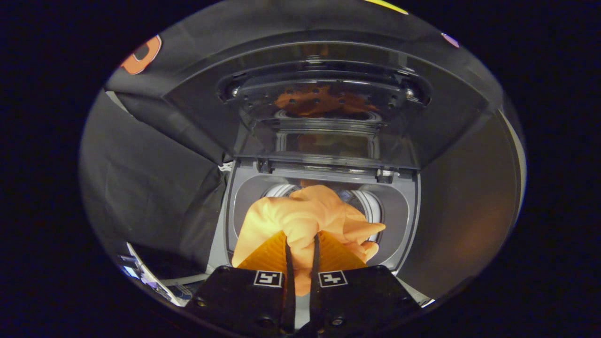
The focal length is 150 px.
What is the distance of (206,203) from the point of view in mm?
1001

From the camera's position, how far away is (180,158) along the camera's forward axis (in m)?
0.649

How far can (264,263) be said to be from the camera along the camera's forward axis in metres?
0.082

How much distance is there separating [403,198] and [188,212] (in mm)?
1242

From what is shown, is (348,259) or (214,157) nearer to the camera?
(348,259)

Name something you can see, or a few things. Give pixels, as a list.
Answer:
- black cloth wall [150,188]

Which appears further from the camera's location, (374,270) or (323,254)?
(323,254)

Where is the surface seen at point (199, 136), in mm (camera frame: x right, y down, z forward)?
(-618, -230, 709)

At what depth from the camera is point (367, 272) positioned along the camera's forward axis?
0.208 feet

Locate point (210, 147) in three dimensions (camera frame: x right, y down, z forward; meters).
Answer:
(-0.605, -0.171, 0.819)

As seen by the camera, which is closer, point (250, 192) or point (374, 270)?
point (374, 270)

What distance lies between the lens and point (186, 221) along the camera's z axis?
2.691 ft

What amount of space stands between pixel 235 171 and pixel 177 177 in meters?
0.771

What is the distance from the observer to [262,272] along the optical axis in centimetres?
6.7

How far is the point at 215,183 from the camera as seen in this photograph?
1022mm

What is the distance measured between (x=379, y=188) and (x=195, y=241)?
53.79 inches

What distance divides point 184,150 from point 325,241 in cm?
91.6

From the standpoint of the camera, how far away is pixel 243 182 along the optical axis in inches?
10.23
